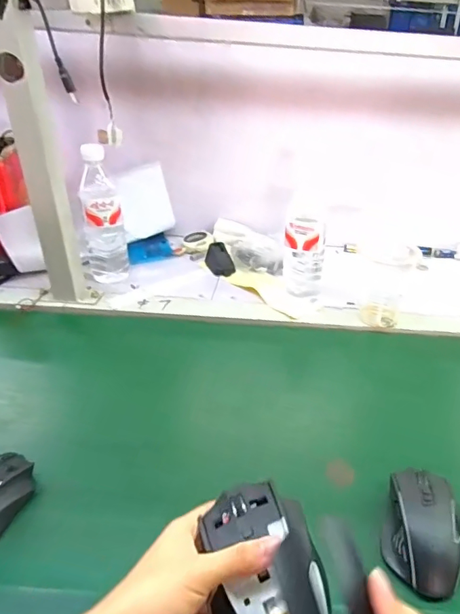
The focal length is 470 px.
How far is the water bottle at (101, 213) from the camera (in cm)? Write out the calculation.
Endpoints: (92, 143), (112, 283)
Actual span ≈ 23.2 cm
Span in pixels = √((112 − 92)² + (283 − 143)²) = 141 px
Depth = focal length × actual span ÷ span in pixels = 470 × 23.2 ÷ 141 = 77.3 cm
